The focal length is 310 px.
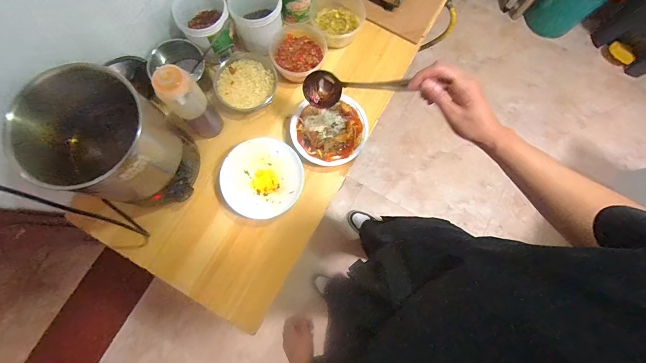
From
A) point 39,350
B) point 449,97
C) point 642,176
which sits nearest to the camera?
point 449,97

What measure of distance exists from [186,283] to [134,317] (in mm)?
925

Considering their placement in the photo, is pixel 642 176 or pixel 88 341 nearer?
pixel 642 176

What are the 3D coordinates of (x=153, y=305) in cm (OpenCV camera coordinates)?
(-75.3, 55.0, 136.0)

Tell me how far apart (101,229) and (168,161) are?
0.213 meters

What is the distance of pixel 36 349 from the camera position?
1.274m

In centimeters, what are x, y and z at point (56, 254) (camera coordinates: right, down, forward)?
(-118.4, 32.4, 136.0)

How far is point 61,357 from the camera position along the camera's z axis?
1322 millimetres

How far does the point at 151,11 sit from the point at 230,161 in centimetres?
33.9

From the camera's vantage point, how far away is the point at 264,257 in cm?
69.6

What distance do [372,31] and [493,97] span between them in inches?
46.27

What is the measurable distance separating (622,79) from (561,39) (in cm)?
37.3

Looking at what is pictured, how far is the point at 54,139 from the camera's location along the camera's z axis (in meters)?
0.505

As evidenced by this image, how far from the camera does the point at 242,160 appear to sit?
673 millimetres

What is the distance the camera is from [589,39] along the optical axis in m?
1.697

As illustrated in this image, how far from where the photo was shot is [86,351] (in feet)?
4.541

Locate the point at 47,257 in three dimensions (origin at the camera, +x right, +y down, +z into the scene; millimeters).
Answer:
(-1220, 337, 1356)

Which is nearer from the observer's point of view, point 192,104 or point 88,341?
point 192,104

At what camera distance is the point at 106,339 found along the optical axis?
4.739ft

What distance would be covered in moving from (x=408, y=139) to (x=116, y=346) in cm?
158.1

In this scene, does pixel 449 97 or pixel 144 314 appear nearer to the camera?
pixel 449 97

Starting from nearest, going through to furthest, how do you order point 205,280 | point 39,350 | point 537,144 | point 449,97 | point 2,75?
1. point 449,97
2. point 2,75
3. point 205,280
4. point 39,350
5. point 537,144

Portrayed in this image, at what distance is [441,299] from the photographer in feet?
1.268
